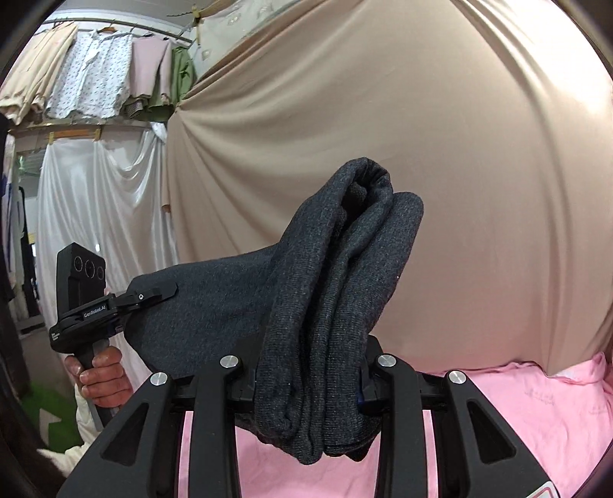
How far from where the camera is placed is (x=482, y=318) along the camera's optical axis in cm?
40.3

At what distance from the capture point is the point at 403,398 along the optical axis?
0.062m

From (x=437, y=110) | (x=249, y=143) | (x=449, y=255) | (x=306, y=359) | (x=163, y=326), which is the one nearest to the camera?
(x=306, y=359)

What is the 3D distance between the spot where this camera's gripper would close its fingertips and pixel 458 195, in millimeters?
352

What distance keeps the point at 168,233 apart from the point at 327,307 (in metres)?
1.109

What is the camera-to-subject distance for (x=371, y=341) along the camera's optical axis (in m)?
0.094

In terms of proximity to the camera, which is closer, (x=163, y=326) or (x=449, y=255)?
(x=163, y=326)

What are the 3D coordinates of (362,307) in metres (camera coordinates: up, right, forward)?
(-0.019, 0.022, 0.092)

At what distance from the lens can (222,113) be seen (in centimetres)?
60.6

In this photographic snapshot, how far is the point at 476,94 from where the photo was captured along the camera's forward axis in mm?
236

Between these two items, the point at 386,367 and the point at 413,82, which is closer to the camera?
the point at 386,367

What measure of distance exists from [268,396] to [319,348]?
27 millimetres

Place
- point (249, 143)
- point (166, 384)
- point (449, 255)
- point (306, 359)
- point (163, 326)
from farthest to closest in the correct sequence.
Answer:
1. point (249, 143)
2. point (449, 255)
3. point (163, 326)
4. point (306, 359)
5. point (166, 384)

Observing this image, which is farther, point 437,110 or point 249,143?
point 249,143

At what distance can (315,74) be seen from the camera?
0.395m

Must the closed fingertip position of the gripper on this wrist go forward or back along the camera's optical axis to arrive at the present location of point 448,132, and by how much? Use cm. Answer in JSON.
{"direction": "forward", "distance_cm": 16.7}

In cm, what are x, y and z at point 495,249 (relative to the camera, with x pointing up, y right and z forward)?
(1.8, 34.5, 33.1)

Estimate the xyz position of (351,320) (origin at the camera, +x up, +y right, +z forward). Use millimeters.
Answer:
(-24, 17, 90)

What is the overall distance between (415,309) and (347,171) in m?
0.455

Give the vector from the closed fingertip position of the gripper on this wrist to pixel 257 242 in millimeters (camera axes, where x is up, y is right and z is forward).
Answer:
(87, -146, 545)

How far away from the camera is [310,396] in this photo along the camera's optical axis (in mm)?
80

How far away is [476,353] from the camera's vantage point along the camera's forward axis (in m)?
0.446

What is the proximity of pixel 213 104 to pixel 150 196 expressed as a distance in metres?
0.565

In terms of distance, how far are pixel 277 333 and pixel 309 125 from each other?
485 millimetres

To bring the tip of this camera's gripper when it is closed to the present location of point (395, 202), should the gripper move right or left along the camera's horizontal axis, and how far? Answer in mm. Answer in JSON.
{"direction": "right", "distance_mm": 44}

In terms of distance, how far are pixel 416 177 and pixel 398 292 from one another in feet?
0.795

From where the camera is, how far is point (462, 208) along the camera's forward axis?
332 millimetres
